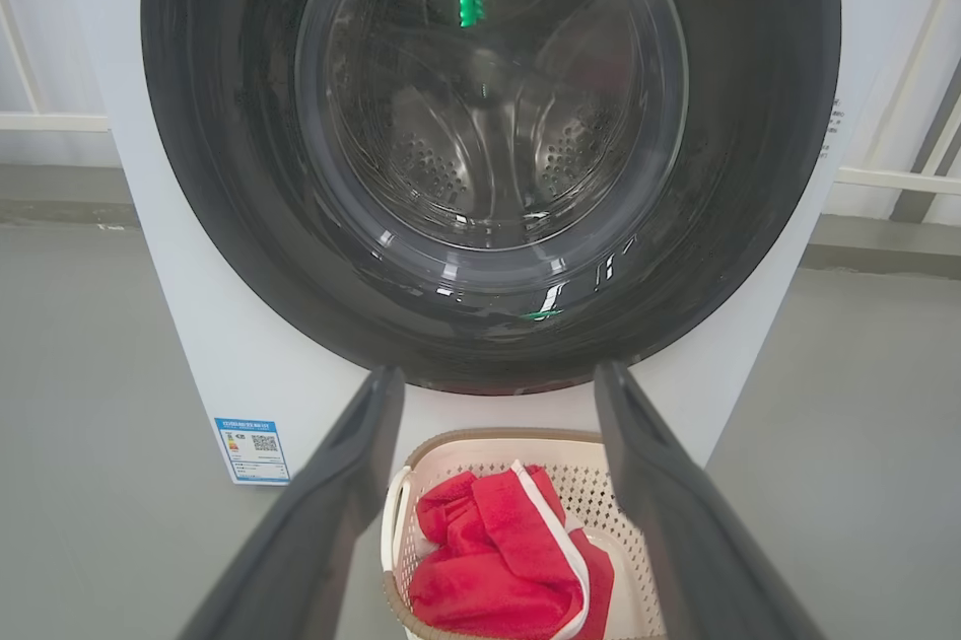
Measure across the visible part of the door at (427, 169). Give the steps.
True size ≈ 49.3 cm
Edges: (174, 169), (812, 169)
Apparent size = 812 − 174 = 638 px
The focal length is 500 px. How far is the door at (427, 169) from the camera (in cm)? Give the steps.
Depth = focal length × true size / apparent size = 500 × 49.3 / 638 = 38.6 cm
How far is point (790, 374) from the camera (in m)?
0.967
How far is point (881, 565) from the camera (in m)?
0.630
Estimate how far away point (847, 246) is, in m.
1.367
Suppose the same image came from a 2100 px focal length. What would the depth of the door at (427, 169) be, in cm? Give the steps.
Depth = focal length × true size / apparent size = 2100 × 49.3 / 638 = 162.3 cm
